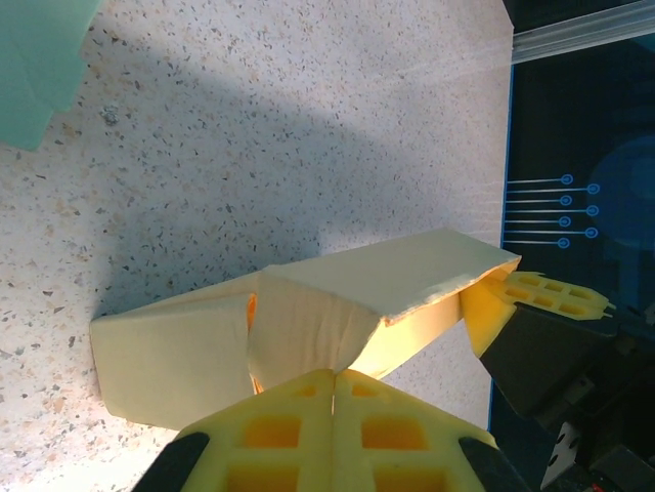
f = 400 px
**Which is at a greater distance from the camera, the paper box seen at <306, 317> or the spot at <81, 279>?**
The spot at <81, 279>.

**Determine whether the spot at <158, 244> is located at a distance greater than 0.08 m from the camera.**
Yep.

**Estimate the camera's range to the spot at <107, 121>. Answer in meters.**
0.167 m.

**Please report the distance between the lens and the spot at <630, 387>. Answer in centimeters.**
16.1 cm.

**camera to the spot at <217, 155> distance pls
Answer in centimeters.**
21.2 cm.

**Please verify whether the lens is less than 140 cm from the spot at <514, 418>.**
Yep.

